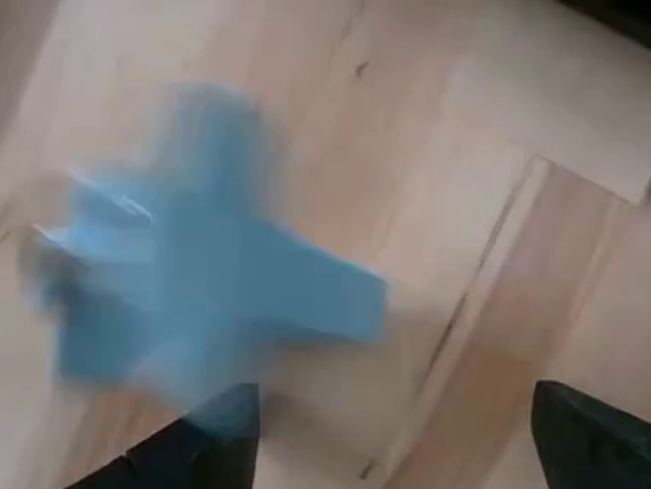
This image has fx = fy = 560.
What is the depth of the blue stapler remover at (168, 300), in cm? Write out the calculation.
True span ≈ 5.4 cm
Opposite edges: (63, 379), (276, 220)
Apparent span = √((276 - 63)² + (379 - 220)²) = 266 px
Depth = focal length · true span / apparent span = 560 · 5.4 / 266 = 11.4 cm
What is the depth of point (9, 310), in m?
0.112
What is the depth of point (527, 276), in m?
0.110
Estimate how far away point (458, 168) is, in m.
0.108
